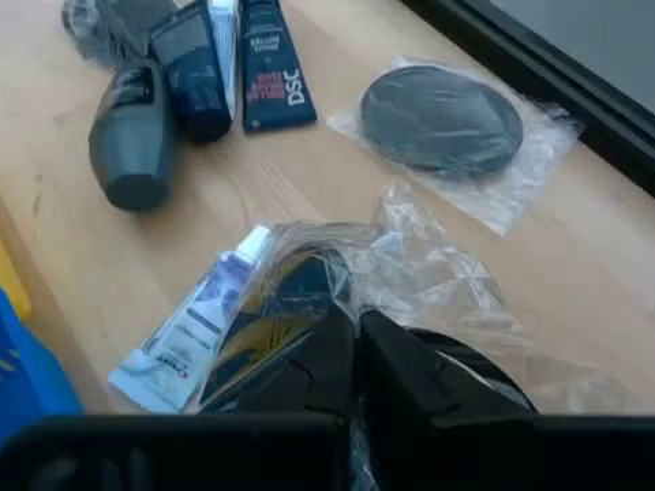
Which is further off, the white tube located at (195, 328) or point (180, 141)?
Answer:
It's point (180, 141).
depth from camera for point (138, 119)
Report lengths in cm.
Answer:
Roughly 22.4 cm.
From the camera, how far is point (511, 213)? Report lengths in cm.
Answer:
Its depth is about 25.1 cm.
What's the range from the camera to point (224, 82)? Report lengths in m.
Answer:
Estimated at 0.273 m.
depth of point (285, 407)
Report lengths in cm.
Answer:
The depth is 5.9 cm.
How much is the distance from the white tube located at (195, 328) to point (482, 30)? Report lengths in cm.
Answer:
25.9 cm or so.
